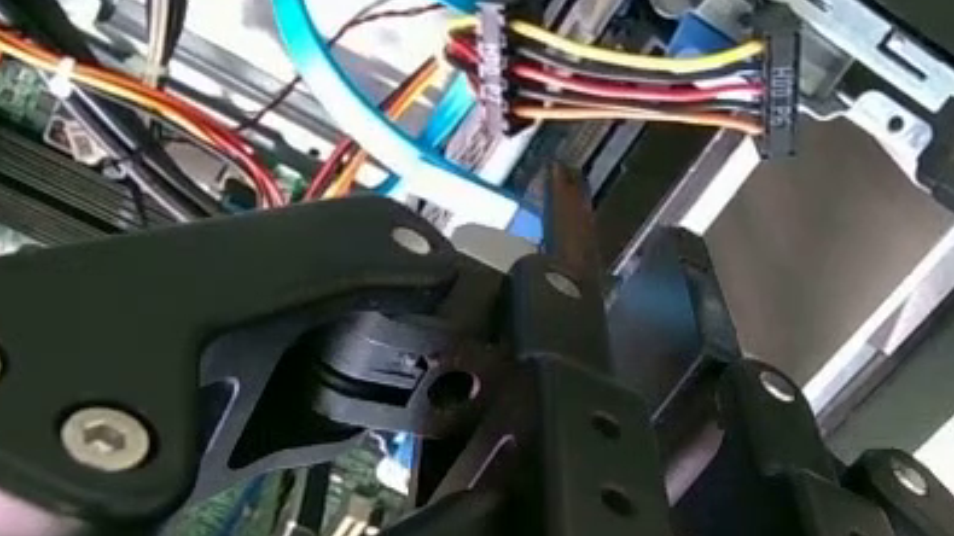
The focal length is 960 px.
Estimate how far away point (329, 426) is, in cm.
11.1
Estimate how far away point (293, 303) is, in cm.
9.2
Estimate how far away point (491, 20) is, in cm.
16.3
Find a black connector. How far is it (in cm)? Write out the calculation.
Position in the image: (776, 25)
Opposite edges: (777, 6), (777, 155)
Size in the image = 155 - 6 = 149 px
Physical size ≈ 2.4 cm
Depth = focal length * physical size / size in the image = 960 * 2.4 / 149 = 15.5 cm
